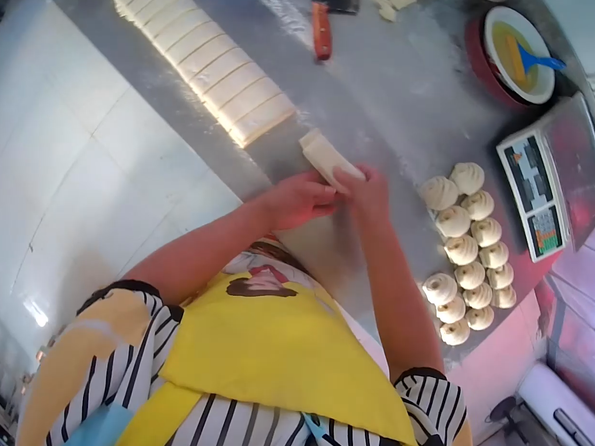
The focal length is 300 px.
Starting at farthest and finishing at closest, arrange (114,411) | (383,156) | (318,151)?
(383,156) > (318,151) > (114,411)

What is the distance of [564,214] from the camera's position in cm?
49.1

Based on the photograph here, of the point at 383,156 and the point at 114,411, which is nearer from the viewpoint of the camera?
the point at 114,411

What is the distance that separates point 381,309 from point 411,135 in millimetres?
336

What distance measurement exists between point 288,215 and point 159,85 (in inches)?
13.57

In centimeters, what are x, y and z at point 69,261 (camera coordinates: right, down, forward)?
(-124.3, 17.8, 125.2)

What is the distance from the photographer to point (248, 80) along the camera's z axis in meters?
0.45

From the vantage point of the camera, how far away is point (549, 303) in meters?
1.92

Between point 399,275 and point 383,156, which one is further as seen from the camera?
point 383,156

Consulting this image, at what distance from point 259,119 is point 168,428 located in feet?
1.44

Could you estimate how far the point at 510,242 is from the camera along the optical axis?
62.1cm

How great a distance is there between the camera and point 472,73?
49.6cm

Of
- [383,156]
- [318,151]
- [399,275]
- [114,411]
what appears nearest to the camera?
[114,411]

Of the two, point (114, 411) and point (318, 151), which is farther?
point (318, 151)

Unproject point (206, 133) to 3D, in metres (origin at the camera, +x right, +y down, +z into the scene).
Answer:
(-0.160, -0.161, 0.489)

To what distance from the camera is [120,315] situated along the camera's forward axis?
0.22 meters

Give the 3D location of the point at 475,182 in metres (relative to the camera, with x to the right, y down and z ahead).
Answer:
(0.343, -0.085, 0.495)

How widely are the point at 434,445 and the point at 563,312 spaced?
276.9 cm

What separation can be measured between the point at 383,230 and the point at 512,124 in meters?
0.48

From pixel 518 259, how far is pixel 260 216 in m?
0.69

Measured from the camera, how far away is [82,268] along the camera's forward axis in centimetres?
131.7

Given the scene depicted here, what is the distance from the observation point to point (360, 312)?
592mm

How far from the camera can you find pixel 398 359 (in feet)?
1.19
